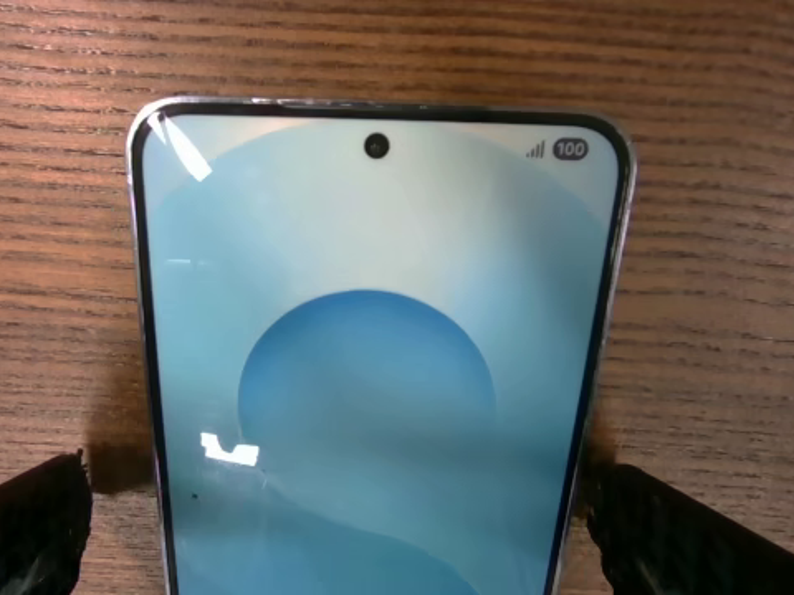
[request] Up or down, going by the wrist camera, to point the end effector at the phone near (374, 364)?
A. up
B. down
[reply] A
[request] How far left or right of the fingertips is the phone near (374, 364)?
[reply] right 0.005 meters
